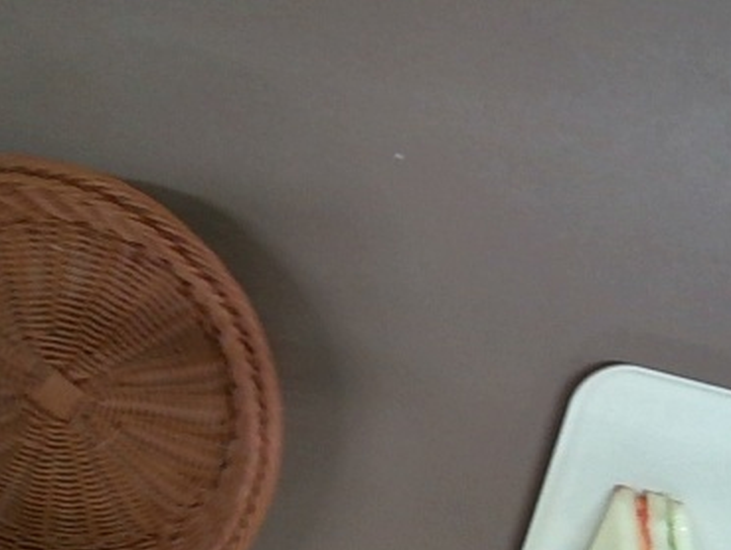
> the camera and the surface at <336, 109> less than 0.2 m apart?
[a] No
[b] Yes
[a] No
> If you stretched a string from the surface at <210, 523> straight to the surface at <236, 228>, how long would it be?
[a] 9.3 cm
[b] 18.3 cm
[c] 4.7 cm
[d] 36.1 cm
[b] 18.3 cm
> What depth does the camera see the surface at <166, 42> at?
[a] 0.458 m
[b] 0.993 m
[a] 0.458 m
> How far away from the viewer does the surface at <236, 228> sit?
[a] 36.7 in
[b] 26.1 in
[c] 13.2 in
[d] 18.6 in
[d] 18.6 in
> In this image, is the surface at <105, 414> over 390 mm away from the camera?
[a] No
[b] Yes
[b] Yes
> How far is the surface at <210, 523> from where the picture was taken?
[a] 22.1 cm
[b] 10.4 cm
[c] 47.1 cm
[c] 47.1 cm
